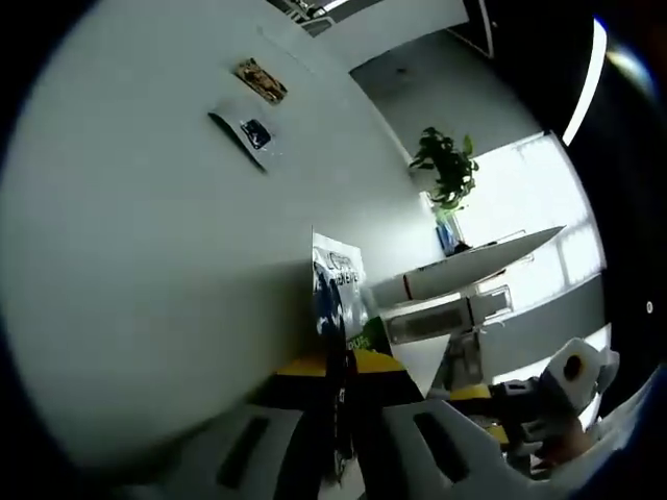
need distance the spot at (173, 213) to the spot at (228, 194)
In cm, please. 4 cm
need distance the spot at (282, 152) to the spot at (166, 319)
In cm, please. 14 cm
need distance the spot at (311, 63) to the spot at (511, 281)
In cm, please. 249 cm
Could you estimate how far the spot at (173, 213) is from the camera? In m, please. 0.08 m
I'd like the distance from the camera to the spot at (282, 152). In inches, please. 6 in
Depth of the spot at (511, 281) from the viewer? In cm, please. 178 cm
